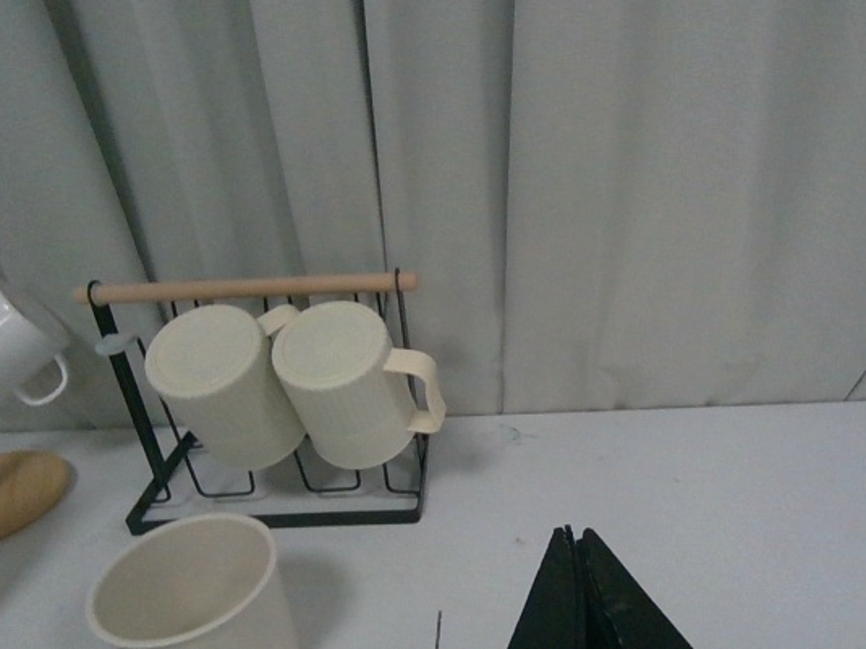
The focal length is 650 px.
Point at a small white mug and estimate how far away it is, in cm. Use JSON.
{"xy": [209, 368], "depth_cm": 39.4}
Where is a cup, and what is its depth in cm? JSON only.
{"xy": [191, 607], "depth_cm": 38.1}
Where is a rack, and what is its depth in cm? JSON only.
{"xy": [115, 347], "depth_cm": 40.3}
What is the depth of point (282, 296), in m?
0.484
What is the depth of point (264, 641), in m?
0.331
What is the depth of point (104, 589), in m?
0.324
